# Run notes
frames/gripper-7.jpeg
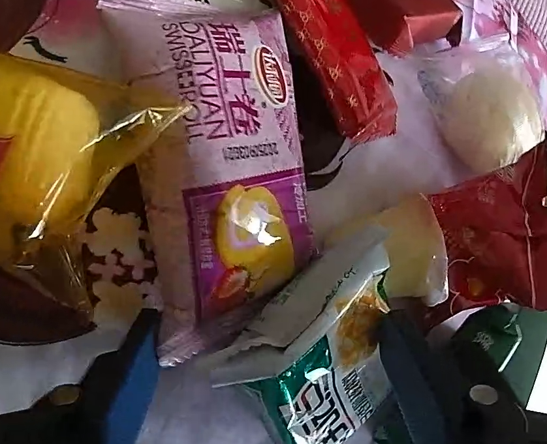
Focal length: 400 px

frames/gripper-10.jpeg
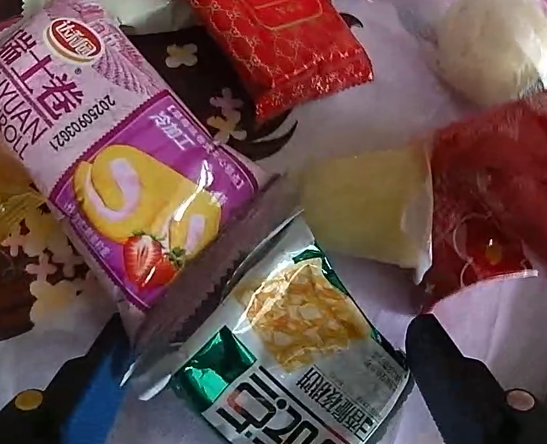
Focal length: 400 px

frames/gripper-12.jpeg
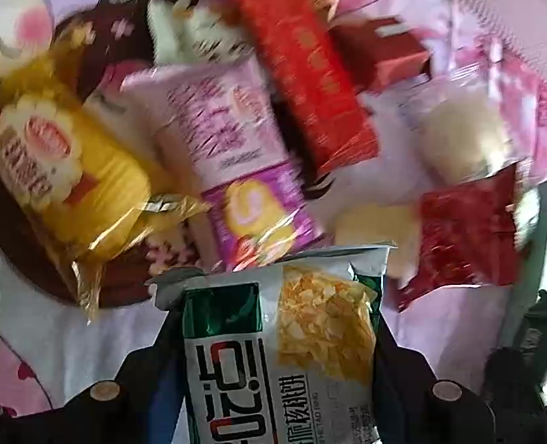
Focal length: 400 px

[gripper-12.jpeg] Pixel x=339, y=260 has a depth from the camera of 4.1 inches.
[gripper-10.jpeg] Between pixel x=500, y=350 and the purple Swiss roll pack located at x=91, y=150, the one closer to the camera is the purple Swiss roll pack located at x=91, y=150.
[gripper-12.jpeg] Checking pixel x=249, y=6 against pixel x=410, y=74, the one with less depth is pixel x=249, y=6.
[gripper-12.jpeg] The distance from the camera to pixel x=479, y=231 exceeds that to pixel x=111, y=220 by 1.2 inches.
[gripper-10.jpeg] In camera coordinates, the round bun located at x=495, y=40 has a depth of 4.1 inches.
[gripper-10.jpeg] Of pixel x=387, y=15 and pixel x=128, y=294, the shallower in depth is pixel x=128, y=294.
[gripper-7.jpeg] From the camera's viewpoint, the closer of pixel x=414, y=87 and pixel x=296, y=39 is pixel x=296, y=39.
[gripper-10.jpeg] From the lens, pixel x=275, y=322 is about 3.3 inches away.
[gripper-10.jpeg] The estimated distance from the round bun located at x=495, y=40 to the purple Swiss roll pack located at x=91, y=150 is 4.8 inches.
